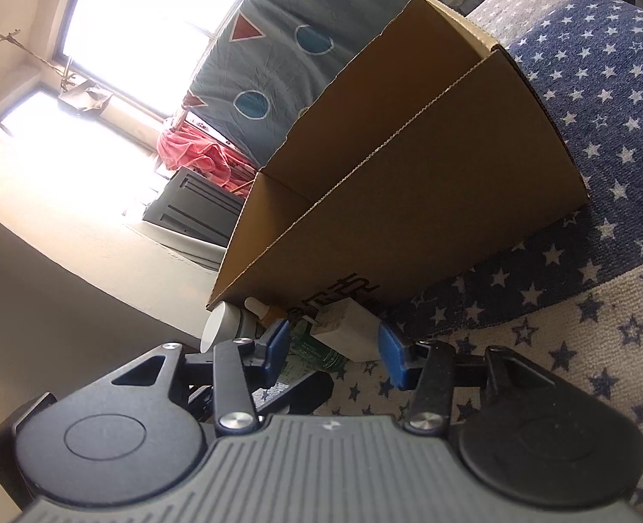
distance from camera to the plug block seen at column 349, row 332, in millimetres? ~229mm
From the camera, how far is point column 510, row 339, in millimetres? ~161mm
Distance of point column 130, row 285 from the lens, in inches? ~41.5in
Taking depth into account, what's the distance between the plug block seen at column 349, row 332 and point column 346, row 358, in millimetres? ~63mm
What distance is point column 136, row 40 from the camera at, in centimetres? ~169.4cm
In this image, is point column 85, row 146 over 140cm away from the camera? yes
